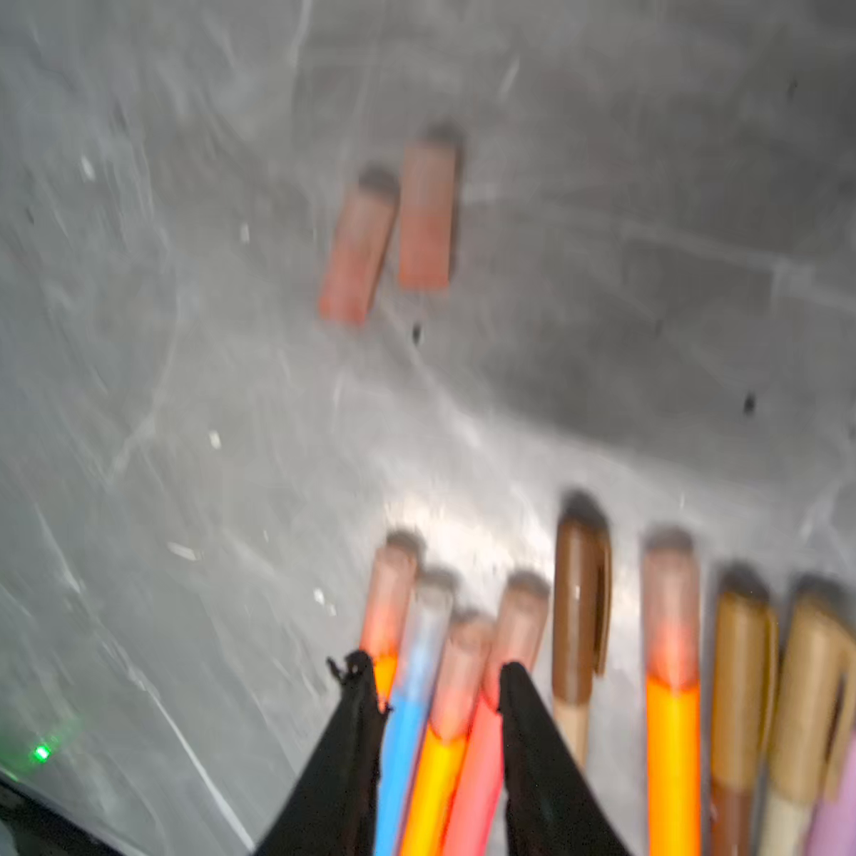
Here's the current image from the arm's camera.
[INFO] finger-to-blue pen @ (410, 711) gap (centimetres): 9.6
